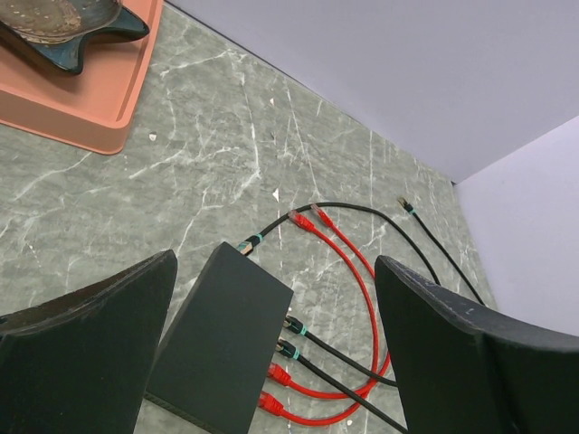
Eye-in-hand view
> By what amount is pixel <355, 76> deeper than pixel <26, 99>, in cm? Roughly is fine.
Pixel <355, 76> is 39 cm farther back.
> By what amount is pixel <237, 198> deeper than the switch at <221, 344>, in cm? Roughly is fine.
Pixel <237, 198> is 13 cm farther back.
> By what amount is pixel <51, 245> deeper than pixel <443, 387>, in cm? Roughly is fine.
Pixel <51, 245> is 21 cm farther back.
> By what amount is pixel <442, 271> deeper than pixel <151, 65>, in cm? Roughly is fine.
Pixel <442, 271> is 23 cm farther back.
